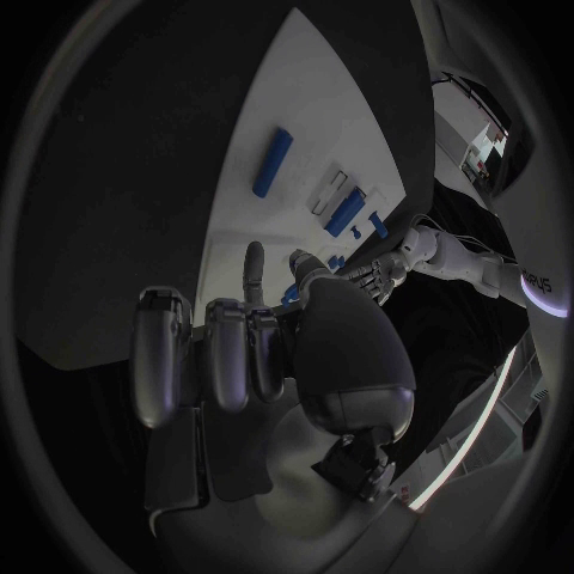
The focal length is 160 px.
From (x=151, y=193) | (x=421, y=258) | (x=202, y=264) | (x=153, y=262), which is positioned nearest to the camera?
(x=151, y=193)

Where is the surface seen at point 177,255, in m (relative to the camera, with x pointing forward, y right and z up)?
(0.159, -0.119, 0.029)

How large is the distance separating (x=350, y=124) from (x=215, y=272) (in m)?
0.204

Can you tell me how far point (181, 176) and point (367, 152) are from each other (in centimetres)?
21.1

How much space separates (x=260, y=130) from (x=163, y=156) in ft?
0.246

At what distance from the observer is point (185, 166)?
9.9 centimetres

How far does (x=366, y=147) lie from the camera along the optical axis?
0.510 ft

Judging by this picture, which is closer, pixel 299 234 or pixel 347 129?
pixel 347 129

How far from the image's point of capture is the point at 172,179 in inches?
3.93

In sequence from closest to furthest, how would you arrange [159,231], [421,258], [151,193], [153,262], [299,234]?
[151,193] < [159,231] < [153,262] < [299,234] < [421,258]

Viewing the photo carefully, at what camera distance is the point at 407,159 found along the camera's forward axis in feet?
0.662

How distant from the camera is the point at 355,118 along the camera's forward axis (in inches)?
4.79

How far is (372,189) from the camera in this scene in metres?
0.227

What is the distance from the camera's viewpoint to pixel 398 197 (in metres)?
0.297

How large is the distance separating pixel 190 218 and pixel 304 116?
12.7 centimetres

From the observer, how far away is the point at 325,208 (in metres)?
0.197

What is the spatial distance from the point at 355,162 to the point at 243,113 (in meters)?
0.148

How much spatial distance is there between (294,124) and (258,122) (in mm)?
32

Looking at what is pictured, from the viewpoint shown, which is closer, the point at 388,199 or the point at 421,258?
the point at 388,199

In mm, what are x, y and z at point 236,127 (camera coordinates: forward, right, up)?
(93, -34, 94)

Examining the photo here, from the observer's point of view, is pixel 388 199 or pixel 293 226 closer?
pixel 293 226

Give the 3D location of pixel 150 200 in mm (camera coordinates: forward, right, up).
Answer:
(99, -110, 58)

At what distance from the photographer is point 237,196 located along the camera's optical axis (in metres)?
0.141
